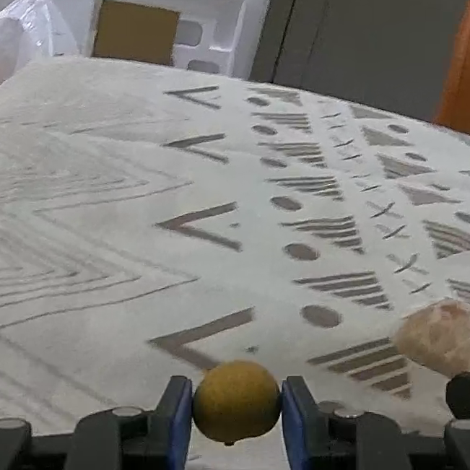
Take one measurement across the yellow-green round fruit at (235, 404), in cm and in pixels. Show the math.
True span ≈ 2.1 cm
Opposite edges: (224, 363), (245, 437)
Span in pixels = sqrt((245 - 224)^2 + (437 - 363)^2) = 77 px
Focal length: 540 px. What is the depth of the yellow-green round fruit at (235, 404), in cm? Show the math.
Distance from the camera = focal length * true span / span in pixels = 540 * 2.1 / 77 = 14.7 cm
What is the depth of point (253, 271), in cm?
25.4
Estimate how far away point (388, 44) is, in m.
1.568
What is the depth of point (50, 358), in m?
0.193
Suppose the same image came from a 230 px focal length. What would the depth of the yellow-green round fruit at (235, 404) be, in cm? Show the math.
Distance from the camera = focal length * true span / span in pixels = 230 * 2.1 / 77 = 6.3 cm
